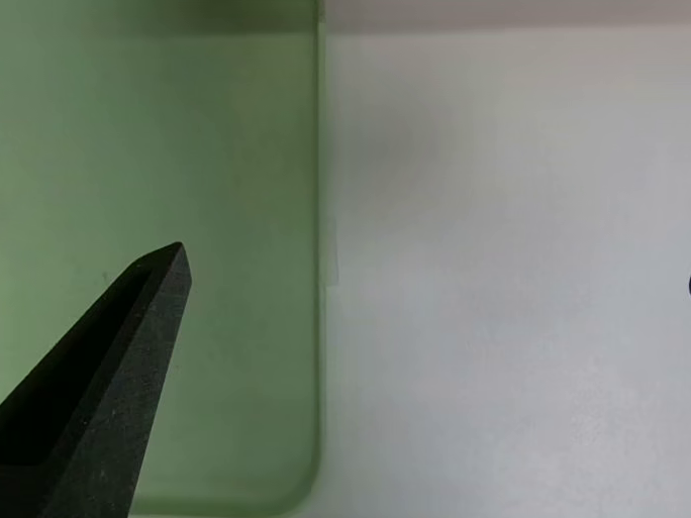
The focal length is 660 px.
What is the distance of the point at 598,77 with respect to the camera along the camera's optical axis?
0.30 metres

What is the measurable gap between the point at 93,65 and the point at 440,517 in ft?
0.89

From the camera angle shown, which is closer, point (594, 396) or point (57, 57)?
point (594, 396)

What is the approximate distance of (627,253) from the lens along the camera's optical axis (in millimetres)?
295

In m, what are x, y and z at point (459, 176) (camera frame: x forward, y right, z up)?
(0.304, 0.053, 0.038)

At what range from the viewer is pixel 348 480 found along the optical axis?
31.0 cm

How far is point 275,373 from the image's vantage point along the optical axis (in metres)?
0.31

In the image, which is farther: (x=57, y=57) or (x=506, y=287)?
(x=57, y=57)

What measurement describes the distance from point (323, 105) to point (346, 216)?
0.05 m

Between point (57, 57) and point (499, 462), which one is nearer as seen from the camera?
point (499, 462)

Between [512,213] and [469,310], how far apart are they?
0.161 feet

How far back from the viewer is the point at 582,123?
297mm

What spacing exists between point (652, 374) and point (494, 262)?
9.0 cm

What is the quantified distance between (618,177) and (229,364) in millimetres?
201

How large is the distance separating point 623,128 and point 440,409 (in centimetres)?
15.4

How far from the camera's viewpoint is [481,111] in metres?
0.30

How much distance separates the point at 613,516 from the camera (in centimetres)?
29.5

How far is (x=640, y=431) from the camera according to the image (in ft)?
0.96

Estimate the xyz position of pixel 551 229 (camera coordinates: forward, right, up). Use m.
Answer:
(0.299, 0.095, 0.013)

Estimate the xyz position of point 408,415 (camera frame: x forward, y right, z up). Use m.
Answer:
(0.306, 0.030, -0.074)

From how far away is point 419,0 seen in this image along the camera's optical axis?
306 mm
